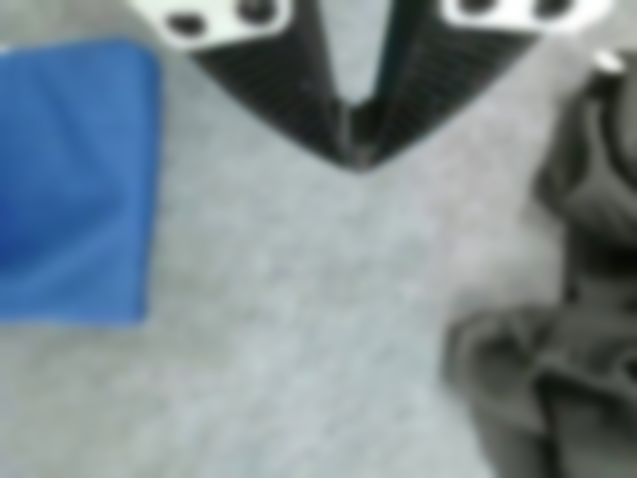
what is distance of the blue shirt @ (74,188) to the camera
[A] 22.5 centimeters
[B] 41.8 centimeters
[A]
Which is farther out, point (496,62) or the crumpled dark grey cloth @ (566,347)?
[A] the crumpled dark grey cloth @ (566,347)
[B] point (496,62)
[A]
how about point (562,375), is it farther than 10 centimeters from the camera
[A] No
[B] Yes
[B]
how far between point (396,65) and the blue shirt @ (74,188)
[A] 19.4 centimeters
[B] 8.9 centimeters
[A]
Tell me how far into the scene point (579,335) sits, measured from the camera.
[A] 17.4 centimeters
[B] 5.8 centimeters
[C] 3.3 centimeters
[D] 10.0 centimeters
[A]
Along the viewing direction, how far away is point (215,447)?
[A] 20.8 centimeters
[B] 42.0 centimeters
[A]
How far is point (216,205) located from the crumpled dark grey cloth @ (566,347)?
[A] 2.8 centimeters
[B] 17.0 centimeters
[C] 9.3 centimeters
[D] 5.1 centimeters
[B]
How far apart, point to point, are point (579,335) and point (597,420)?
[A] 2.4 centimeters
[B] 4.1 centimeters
[B]
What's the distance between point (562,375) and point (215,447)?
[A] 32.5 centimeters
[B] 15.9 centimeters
[B]
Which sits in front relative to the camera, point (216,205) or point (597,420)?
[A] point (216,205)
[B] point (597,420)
[B]
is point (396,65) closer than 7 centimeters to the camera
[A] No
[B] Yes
[A]
